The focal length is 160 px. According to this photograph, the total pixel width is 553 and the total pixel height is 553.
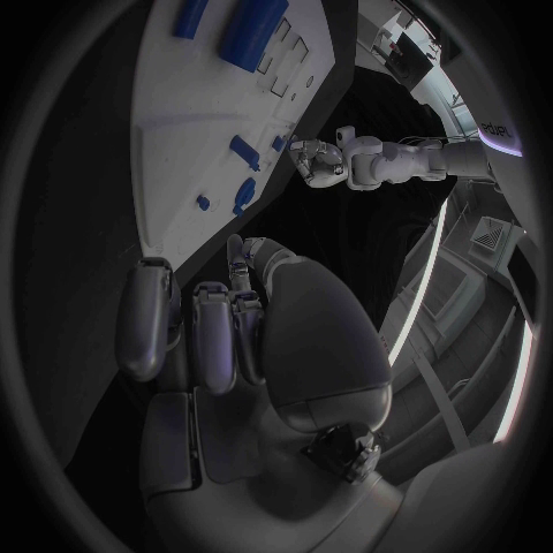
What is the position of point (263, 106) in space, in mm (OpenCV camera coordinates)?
(-13, -192, 169)

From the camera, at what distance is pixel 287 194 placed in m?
0.776

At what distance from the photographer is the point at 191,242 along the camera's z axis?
0.243 meters

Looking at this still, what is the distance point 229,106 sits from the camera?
0.407ft

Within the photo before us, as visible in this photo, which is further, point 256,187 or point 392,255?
point 392,255

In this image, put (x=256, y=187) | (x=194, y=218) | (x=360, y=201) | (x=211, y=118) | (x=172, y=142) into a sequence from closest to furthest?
(x=172, y=142) → (x=211, y=118) → (x=194, y=218) → (x=256, y=187) → (x=360, y=201)

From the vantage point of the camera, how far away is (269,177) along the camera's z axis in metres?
0.442

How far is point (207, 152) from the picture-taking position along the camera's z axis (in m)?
0.134

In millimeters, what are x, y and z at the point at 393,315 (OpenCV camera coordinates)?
(2273, 584, 2375)

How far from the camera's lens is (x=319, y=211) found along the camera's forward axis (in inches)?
32.84

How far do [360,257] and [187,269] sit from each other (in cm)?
96.2

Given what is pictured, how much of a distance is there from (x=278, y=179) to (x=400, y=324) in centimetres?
301.1

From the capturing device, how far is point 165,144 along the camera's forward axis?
82 mm

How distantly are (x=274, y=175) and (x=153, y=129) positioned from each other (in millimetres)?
477

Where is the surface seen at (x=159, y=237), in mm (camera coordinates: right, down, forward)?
(-124, -34, 143)

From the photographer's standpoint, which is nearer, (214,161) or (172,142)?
(172,142)

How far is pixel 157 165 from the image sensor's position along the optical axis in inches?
3.43

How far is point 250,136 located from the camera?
0.645 feet

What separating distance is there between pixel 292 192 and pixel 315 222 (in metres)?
0.188

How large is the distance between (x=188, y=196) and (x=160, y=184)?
5.2cm

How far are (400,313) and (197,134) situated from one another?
11.097 ft

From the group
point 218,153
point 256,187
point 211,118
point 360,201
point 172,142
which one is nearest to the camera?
point 172,142

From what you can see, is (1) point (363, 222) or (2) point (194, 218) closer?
(2) point (194, 218)
